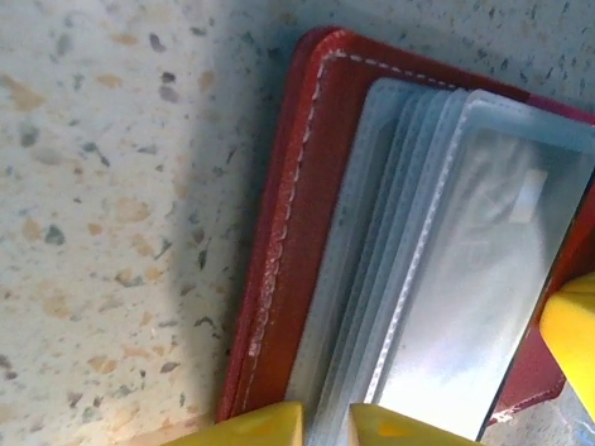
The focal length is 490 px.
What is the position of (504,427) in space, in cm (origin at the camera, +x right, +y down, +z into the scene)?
(8.1, 7.9, 18.3)

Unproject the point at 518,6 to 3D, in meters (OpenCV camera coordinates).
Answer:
(0.044, -0.043, 0.098)

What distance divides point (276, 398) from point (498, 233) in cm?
5.2

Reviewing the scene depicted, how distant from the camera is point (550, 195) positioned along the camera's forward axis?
0.323 ft

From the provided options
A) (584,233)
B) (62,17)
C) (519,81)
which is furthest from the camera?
(584,233)

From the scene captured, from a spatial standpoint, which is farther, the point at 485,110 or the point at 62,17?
the point at 485,110

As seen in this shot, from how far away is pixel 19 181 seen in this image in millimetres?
56

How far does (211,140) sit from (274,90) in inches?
0.47

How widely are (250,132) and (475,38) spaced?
0.051 m

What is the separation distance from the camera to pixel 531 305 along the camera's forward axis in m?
0.114

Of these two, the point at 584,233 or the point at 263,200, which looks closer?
the point at 263,200

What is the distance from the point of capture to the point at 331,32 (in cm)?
6.6

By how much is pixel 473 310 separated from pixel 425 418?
2.7cm

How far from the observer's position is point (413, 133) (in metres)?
0.075

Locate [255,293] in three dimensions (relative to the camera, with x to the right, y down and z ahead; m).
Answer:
(-0.006, 0.011, 0.076)

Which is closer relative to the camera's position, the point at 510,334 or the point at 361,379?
the point at 361,379

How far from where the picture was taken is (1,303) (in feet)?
0.194

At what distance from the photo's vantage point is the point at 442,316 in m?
0.092

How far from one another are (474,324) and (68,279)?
78mm

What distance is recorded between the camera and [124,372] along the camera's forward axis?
7.3 cm

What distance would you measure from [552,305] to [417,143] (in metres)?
0.103

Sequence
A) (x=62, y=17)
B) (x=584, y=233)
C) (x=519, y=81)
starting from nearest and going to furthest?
(x=62, y=17) → (x=519, y=81) → (x=584, y=233)

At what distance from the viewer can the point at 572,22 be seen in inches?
4.39
